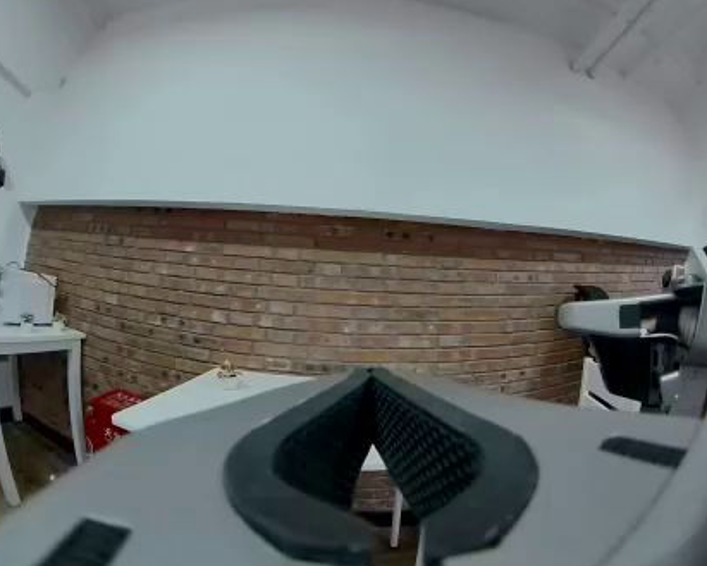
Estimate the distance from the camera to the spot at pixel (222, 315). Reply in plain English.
Its depth is about 107.0 cm.
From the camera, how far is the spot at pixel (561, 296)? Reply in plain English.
113.2 cm or so.
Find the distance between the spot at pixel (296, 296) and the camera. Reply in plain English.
Approximately 109.0 cm.
